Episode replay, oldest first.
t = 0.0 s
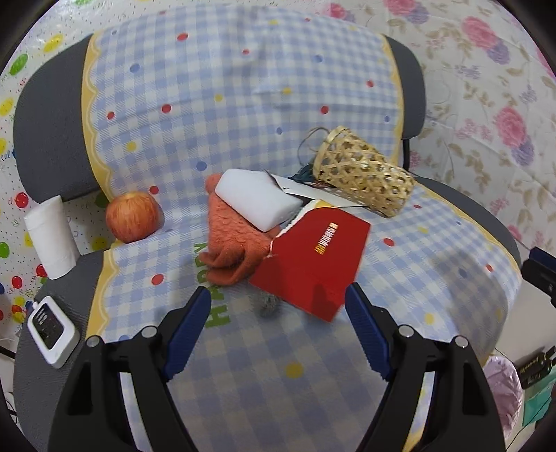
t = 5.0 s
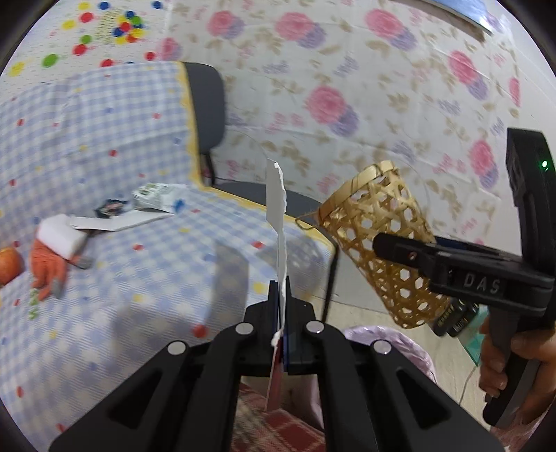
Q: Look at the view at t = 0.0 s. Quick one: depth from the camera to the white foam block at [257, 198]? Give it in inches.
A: That's 7.8 inches.
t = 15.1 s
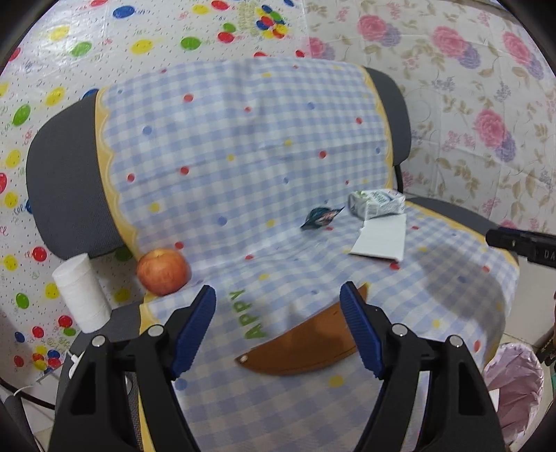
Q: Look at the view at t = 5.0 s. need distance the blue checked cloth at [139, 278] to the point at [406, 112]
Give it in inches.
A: That's roughly 26.1 inches.
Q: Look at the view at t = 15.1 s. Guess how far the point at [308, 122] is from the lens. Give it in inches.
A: Roughly 13.7 inches.
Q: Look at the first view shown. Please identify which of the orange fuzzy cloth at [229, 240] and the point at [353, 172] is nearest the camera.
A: Should be the orange fuzzy cloth at [229, 240].
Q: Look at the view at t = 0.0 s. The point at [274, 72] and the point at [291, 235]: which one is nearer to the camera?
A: The point at [291, 235] is closest.
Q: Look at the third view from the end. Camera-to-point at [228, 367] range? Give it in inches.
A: It's about 5.1 inches away.
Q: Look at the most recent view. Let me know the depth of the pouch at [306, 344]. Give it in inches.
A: Estimated at 6.9 inches.
